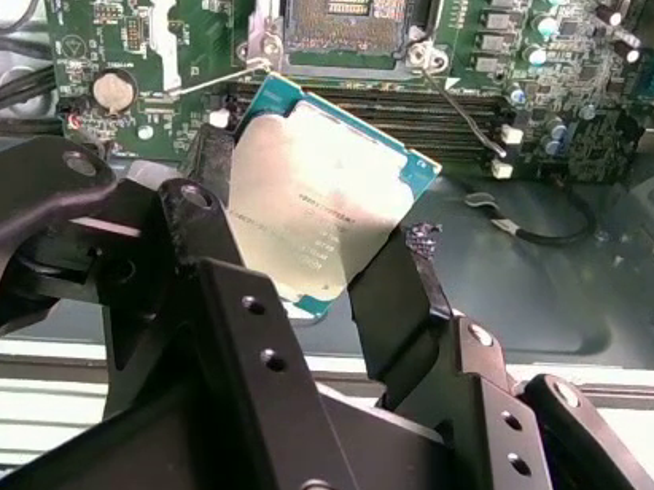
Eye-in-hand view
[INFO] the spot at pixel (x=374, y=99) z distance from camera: 32.2 cm
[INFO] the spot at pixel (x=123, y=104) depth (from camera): 31.0 cm
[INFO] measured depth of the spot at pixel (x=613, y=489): 9.8 cm
